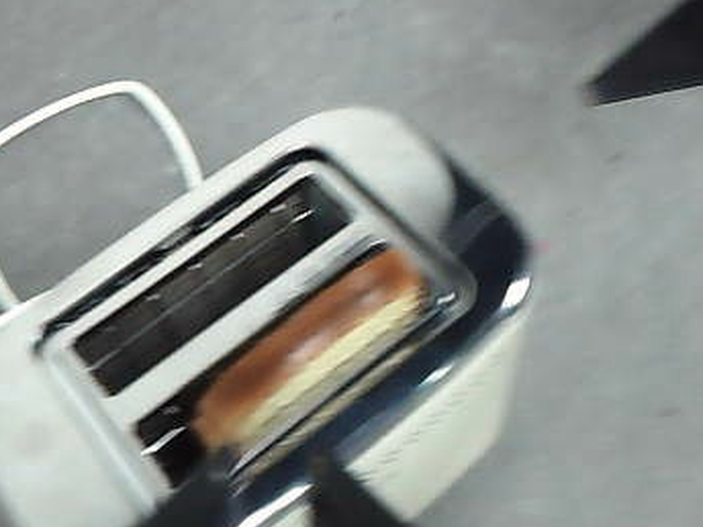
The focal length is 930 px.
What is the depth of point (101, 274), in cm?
42.7
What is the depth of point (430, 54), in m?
0.713
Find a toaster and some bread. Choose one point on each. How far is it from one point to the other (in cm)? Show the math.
Toaster: pixel (325, 301), depth ~ 38.4 cm
Bread: pixel (370, 305), depth ~ 38.1 cm
Offset in the image plane ~ 1.8 cm
Depth offset = 38.4 - 38.1 = 0.3 cm
Straight-line distance = sqrt(offset in the image plane**2 + depth offset**2) = sqrt(1.8**2 + 0.3**2) = 1.8 cm
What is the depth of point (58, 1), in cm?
80.1
